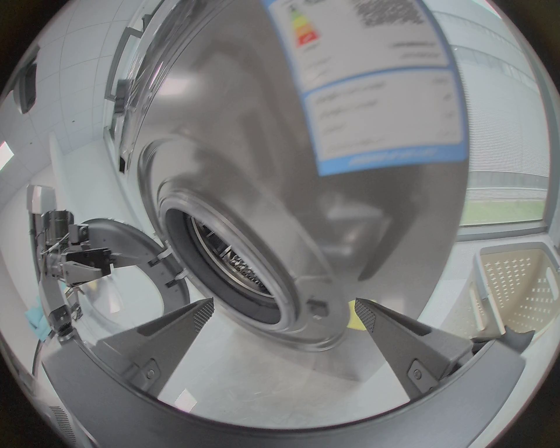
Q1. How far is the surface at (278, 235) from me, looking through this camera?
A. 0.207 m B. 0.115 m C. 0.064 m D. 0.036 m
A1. B

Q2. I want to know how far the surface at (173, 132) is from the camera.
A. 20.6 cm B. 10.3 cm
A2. B

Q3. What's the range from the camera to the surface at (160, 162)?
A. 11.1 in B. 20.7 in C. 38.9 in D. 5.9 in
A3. D

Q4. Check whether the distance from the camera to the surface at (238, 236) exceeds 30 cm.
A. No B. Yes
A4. A

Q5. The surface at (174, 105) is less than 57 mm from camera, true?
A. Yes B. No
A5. B

